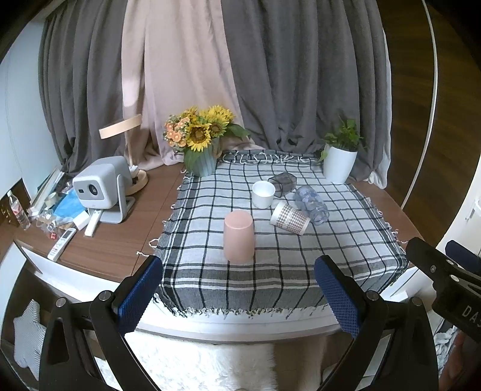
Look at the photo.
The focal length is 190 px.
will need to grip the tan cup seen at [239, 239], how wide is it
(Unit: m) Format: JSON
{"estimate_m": 0.063}
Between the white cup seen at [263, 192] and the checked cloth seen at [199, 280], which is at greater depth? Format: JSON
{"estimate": "white cup"}
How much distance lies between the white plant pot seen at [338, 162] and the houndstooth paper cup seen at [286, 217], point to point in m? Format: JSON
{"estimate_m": 0.370}
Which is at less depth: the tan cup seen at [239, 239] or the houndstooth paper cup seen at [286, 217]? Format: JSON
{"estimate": "tan cup"}
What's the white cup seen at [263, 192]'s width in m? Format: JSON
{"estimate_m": 0.064}
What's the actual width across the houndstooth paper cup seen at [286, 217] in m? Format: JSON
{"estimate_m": 0.057}
